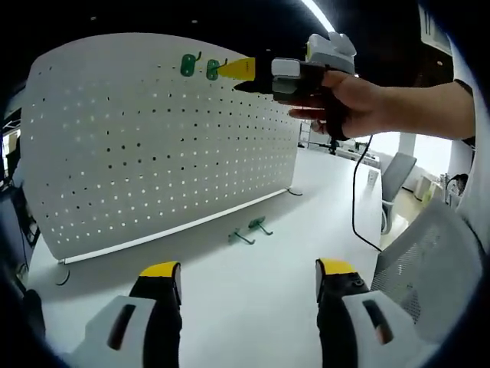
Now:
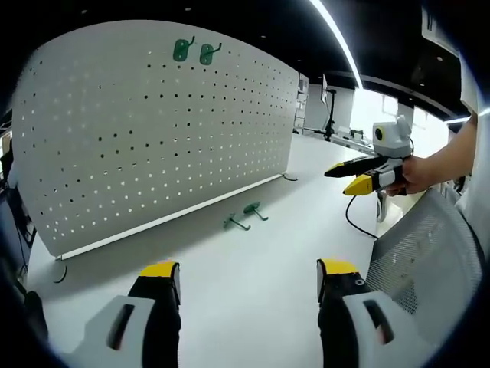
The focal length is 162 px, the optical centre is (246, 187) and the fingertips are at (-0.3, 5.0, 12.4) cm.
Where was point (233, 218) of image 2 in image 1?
[238, 232]
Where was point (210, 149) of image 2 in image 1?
[216, 163]
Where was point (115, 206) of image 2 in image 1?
[121, 216]
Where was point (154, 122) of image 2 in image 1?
[161, 135]
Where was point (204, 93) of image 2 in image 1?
[211, 109]
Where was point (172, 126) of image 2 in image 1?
[179, 140]
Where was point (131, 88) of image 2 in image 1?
[139, 101]
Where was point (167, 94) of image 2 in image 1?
[174, 108]
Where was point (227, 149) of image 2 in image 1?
[233, 164]
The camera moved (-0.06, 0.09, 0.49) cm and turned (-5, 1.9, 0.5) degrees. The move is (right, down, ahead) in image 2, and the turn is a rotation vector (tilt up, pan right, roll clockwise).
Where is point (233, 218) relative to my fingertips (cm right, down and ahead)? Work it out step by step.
Same point in image 1: (238, 232)
Lens distortion: small
Corrected for the turn = (238, 232) rotated by (5, -1.9, -0.5) degrees = (233, 217)
Disparity in y = 217 - 218 = -1 px, too small to triangulate
Depth ~ 32.8 cm
Right of the camera = (x - centre x) * depth / focal length = (233 - 246) * 32.8 / 162 = -2.6 cm
Down from the camera = (y - centre y) * depth / focal length = (218 - 187) * 32.8 / 162 = 6.3 cm
Offset = (right, down, depth) - fingertips = (-2.6, 6.3, 32.8) - (-0.3, 5.0, 12.4) = (-2.3, 1.3, 20.4) cm
Between the fingers? no
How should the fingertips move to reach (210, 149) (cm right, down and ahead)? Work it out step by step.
Same point in image 1: (216, 163)
Lens distortion: small
Corrected for the turn = (216, 163) rotated by (5, -1.9, -0.5) degrees = (210, 148)
Disparity in y = 148 - 149 = -1 px, too small to triangulate
Depth ~ 31.2 cm
Right of the camera ~ -7.3 cm
Down from the camera ~ -7.6 cm
Offset = (right, down, depth) - fingertips = (-7.3, -7.6, 31.2) - (-0.3, 5.0, 12.4) = (-7.0, -12.6, 18.8) cm
Between the fingers? no
